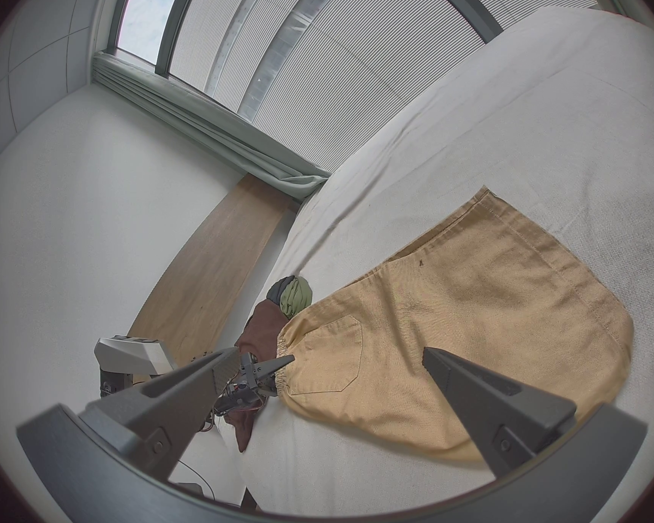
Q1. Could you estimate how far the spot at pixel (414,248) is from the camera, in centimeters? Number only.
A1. 28.5

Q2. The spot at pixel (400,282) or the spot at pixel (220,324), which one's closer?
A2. spot at pixel (400,282)

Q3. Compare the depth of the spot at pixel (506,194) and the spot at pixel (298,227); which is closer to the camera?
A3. spot at pixel (506,194)

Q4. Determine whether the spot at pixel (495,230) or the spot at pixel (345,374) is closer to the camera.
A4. spot at pixel (495,230)

